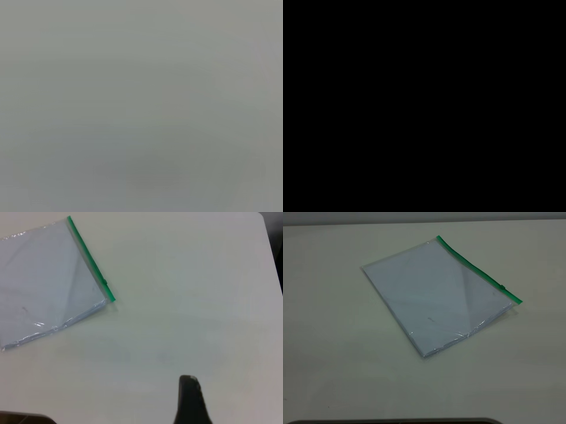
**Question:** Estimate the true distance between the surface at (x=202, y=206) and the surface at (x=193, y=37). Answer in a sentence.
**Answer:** The Euclidean distance from the surface at (x=202, y=206) to the surface at (x=193, y=37) measures 16.4 cm.

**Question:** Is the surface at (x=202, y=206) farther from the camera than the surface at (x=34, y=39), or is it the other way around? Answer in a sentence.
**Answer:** Between the surface at (x=34, y=39) and the surface at (x=202, y=206), the one that lies farther from the camera is the surface at (x=34, y=39).

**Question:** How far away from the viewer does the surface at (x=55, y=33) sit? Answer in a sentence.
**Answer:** Seen from the camera, the surface at (x=55, y=33) lies at a depth of 56.0 cm.

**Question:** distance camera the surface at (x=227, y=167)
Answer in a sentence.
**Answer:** Along the camera's viewing axis, the surface at (x=227, y=167) is 50.0 cm out.

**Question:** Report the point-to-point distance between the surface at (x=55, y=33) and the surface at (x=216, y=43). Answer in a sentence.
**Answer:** The direct distance between the surface at (x=55, y=33) and the surface at (x=216, y=43) works out to 14.7 cm.

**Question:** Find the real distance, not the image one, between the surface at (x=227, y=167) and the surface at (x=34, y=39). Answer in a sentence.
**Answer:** The direct distance between the surface at (x=227, y=167) and the surface at (x=34, y=39) works out to 20.9 cm.

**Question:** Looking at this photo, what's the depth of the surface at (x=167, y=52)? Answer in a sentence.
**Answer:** The range from the camera to the surface at (x=167, y=52) is 55.3 cm.

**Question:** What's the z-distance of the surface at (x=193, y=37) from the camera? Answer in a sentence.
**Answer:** Along the camera's viewing axis, the surface at (x=193, y=37) is 56.1 cm out.

